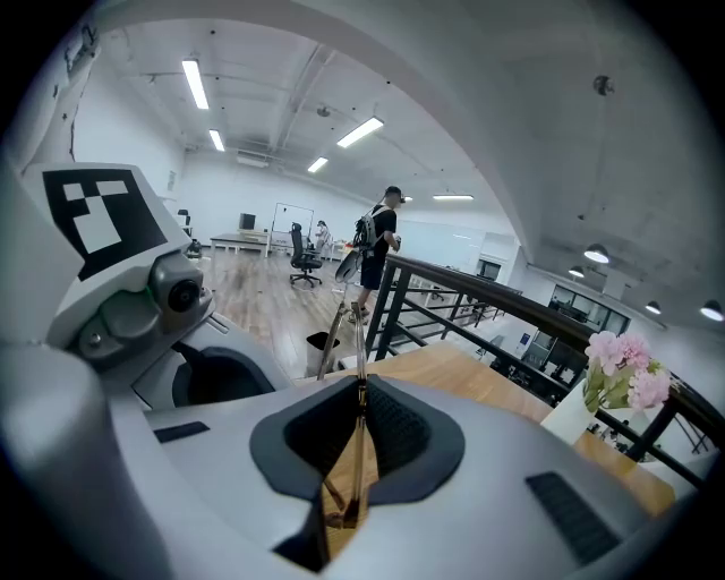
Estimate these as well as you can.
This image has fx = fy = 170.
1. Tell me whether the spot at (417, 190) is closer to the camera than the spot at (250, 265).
no
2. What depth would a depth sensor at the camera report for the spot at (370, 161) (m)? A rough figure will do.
4.0
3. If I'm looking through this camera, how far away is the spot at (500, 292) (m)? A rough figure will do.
0.6
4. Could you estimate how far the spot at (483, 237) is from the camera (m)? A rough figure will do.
4.0
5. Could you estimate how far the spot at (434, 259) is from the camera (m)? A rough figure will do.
4.8
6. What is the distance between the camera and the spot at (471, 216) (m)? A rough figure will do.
4.1
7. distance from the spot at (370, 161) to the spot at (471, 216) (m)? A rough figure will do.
3.2
